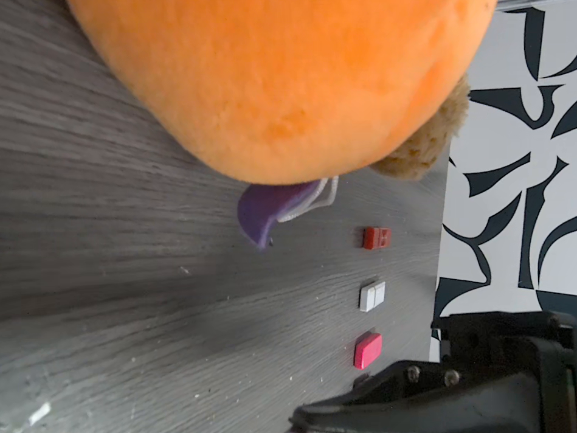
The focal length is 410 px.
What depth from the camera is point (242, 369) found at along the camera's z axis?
0.605ft

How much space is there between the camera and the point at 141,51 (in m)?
0.08

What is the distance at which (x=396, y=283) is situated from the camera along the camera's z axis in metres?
0.45

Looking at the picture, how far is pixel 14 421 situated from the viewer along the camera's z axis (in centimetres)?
9.5

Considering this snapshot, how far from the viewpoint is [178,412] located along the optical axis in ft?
0.48

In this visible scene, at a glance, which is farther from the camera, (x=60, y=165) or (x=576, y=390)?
(x=576, y=390)

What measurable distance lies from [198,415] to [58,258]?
0.287ft

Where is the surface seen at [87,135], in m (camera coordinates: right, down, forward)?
(-0.054, -0.020, 0.112)

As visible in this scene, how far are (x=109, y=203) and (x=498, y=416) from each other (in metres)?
0.14

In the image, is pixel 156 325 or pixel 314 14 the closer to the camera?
pixel 314 14

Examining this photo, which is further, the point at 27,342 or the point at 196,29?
the point at 27,342

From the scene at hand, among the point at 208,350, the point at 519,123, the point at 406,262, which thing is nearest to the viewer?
the point at 208,350

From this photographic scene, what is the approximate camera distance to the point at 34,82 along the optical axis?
0.326 ft

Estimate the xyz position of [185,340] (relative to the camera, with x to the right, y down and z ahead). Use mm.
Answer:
(-39, 44, 149)

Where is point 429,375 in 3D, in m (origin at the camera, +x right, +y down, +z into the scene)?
(0.056, 0.060, 0.157)

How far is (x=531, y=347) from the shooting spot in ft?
0.45

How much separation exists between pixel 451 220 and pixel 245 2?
2.565 feet

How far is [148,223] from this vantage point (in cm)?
13.2

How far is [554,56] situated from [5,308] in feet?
2.88

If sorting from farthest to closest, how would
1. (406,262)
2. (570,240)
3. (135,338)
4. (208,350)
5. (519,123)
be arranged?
(519,123) > (570,240) > (406,262) > (208,350) > (135,338)

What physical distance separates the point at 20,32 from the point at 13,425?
0.286 feet

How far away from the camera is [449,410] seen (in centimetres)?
12.5

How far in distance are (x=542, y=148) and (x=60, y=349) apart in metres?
0.82
